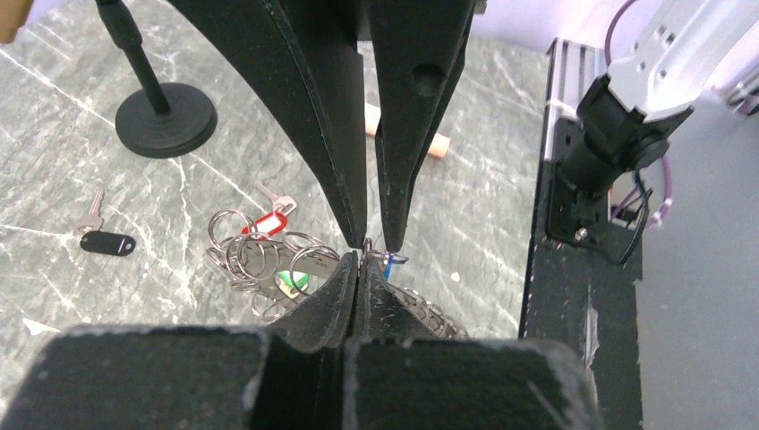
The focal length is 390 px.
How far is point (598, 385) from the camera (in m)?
0.357
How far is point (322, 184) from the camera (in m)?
0.123
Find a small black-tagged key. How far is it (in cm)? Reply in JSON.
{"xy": [101, 242], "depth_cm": 37.4}
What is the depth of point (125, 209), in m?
0.400
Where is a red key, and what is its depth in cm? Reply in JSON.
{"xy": [272, 221], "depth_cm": 40.7}
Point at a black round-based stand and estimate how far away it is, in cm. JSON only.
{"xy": [159, 134], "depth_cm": 43.3}
